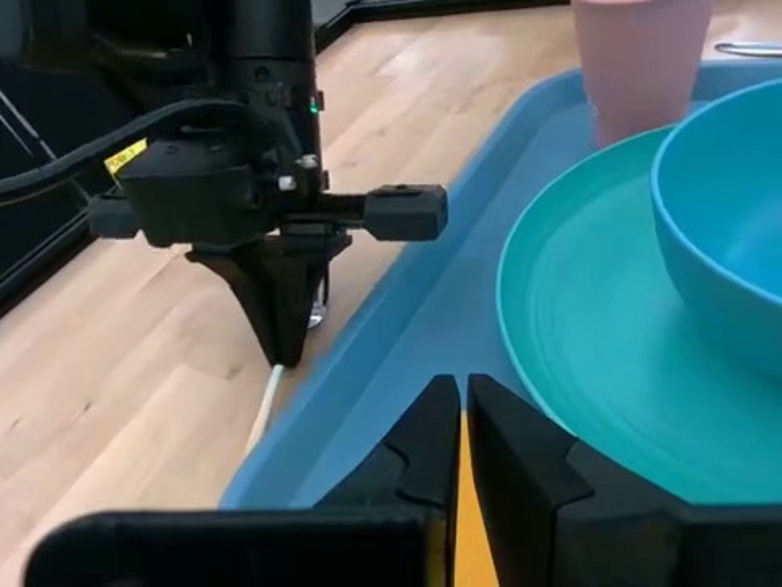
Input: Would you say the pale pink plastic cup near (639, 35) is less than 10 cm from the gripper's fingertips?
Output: no
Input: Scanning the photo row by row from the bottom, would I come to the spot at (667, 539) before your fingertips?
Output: yes
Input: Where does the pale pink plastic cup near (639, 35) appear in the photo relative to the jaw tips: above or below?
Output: above
